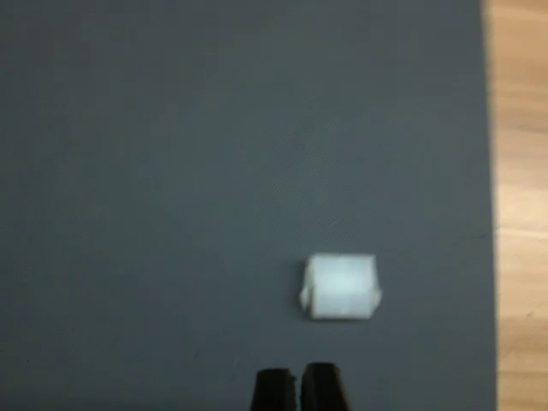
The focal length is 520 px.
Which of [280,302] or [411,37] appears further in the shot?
[411,37]

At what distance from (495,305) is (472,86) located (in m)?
0.101

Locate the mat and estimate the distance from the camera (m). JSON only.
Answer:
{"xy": [172, 171], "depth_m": 0.215}

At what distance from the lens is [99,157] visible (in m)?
0.211

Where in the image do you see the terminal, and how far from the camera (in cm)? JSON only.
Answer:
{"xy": [340, 287], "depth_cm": 20.4}

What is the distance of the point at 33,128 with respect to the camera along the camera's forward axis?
0.210m

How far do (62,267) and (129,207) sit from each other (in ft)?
0.110

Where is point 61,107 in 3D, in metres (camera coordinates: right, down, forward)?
(-0.087, -0.040, 0.213)

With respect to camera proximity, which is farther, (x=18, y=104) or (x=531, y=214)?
(x=531, y=214)

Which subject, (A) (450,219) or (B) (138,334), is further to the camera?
(A) (450,219)

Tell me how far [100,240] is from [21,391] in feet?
0.200

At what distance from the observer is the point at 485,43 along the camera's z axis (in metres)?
0.251

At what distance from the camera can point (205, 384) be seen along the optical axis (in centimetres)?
20.2

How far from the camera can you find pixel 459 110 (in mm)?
241

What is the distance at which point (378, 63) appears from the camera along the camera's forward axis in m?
0.240

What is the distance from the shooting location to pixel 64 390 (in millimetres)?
194

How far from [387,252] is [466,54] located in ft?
0.341

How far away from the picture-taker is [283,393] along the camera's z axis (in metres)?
0.098

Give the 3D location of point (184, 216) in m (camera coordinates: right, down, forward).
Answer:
(-0.037, 0.004, 0.212)
